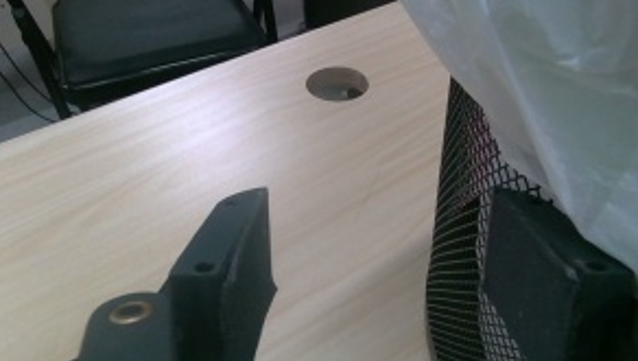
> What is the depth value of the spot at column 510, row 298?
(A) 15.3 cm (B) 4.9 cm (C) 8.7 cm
(C)
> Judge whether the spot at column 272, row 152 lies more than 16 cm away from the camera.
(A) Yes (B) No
(A)
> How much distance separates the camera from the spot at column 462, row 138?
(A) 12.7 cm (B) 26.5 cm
(A)
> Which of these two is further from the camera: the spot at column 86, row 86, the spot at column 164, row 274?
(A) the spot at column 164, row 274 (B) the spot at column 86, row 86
(B)
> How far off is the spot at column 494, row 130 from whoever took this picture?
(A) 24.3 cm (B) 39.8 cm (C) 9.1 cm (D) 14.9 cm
(C)
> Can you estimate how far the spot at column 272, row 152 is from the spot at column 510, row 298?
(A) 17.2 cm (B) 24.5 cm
(B)
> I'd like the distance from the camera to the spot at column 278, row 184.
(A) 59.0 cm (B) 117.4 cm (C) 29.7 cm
(C)
